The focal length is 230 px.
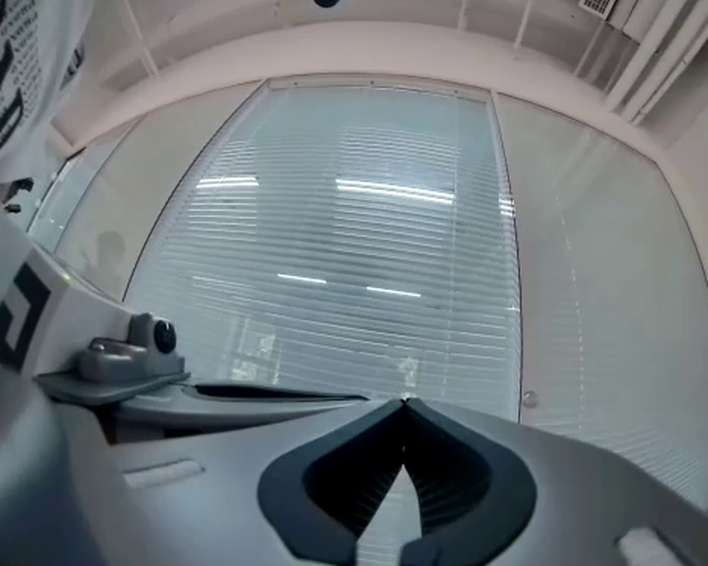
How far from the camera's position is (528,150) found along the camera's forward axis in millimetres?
607

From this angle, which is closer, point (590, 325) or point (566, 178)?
point (590, 325)

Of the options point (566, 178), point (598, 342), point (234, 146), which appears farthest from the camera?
point (234, 146)

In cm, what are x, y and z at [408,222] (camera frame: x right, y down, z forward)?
(13.4, -15.4, 55.2)

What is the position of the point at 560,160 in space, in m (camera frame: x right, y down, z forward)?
(0.747, -0.481, 0.579)

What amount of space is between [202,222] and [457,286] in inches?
28.81

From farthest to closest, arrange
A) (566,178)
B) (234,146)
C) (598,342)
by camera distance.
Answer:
(234,146)
(566,178)
(598,342)

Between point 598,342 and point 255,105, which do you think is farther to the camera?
point 255,105

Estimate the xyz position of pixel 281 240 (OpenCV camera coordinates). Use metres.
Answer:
(-0.183, -0.105, 0.573)

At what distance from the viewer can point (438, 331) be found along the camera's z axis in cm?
44.2

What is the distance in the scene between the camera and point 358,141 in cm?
69.6

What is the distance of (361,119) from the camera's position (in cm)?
75.0

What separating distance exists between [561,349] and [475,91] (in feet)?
3.73

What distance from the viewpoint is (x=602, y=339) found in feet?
1.16

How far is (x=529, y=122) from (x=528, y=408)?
1.09 meters

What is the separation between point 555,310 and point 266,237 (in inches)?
29.22

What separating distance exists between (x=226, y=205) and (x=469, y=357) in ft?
2.50

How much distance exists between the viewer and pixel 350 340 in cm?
45.9

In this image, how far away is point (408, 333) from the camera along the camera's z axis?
45.1cm

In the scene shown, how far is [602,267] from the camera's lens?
16.37 inches

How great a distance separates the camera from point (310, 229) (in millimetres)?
574

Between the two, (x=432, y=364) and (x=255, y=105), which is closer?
(x=432, y=364)

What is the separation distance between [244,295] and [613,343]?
92.9 centimetres
